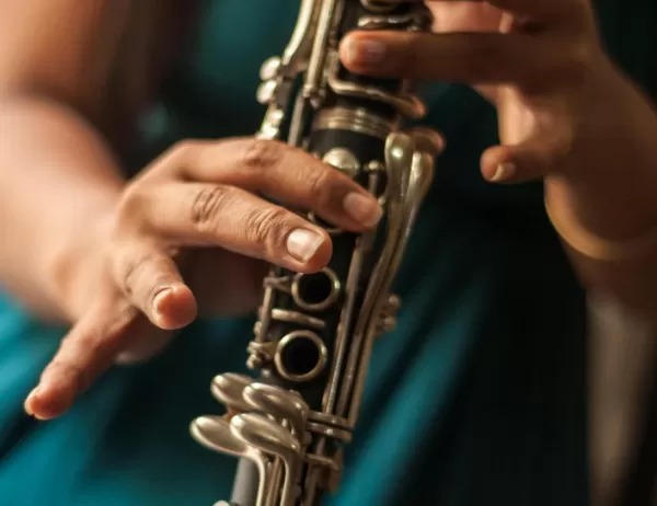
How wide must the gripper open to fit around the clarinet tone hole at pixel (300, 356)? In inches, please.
0.7 in
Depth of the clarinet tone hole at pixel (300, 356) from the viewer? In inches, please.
19.7 in
